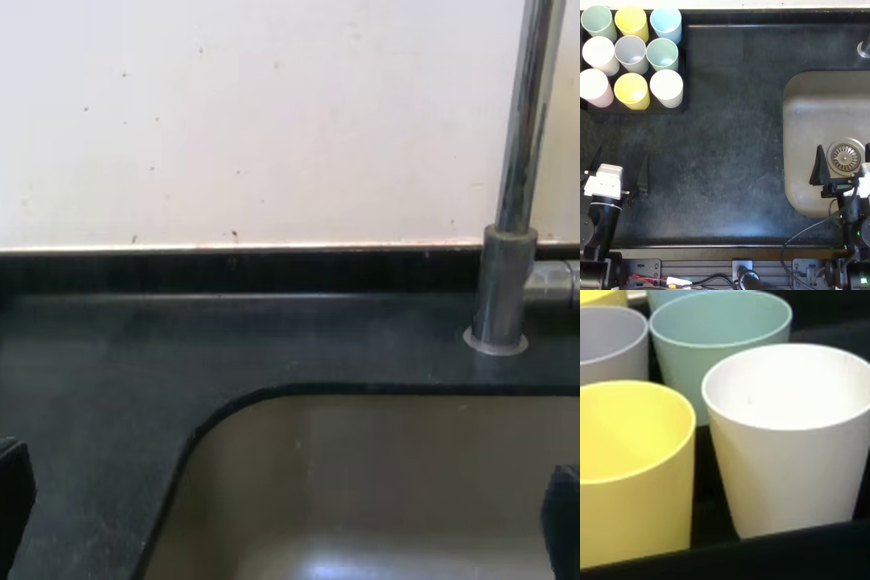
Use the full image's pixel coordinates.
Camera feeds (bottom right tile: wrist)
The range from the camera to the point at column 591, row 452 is 31.5 centimeters.
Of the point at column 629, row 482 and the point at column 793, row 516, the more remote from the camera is the point at column 793, row 516.
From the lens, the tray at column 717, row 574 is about 28.7 centimeters away.
